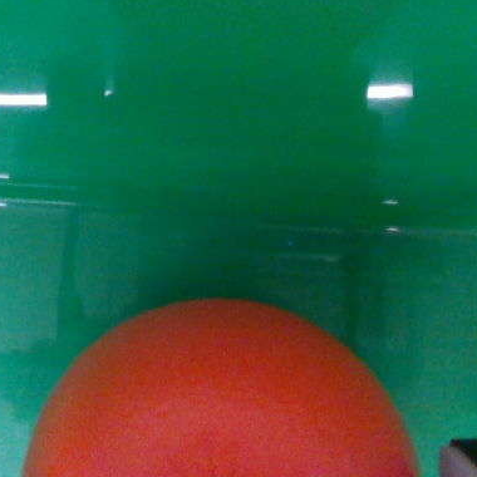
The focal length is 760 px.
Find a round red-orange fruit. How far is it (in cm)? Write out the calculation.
Pixel: (220, 388)
Opposite edges: (55, 388), (382, 388)
Span in the image = 382 − 55 = 327 px
True span ≈ 5.7 cm
Depth = focal length × true span / span in the image = 760 × 5.7 / 327 = 13.2 cm
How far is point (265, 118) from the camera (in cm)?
18.3
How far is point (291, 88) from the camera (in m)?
0.184
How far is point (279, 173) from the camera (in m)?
0.182
